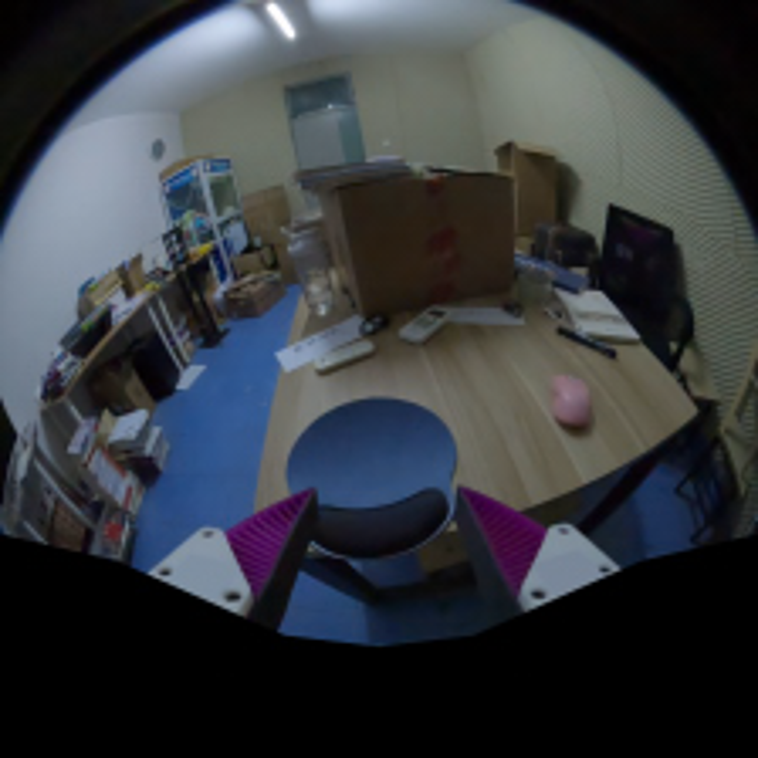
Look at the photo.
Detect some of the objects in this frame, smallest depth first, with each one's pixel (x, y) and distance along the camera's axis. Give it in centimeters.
1. pink computer mouse: [570, 397]; 36.3 cm
2. open notebook: [593, 313]; 55.7 cm
3. white remote control: [357, 350]; 57.6 cm
4. large cardboard box: [397, 245]; 58.3 cm
5. white remote control: [428, 323]; 60.4 cm
6. white paper sheet: [302, 353]; 62.0 cm
7. clear glass jar: [306, 248]; 63.7 cm
8. white paper sheet: [465, 316]; 64.0 cm
9. black computer mouse: [373, 323]; 64.7 cm
10. large cardboard box: [532, 167]; 157.4 cm
11. white paper sheet: [191, 373]; 207.5 cm
12. large cardboard box: [252, 296]; 256.4 cm
13. large cardboard box: [265, 211]; 276.2 cm
14. large cardboard box: [245, 265]; 290.7 cm

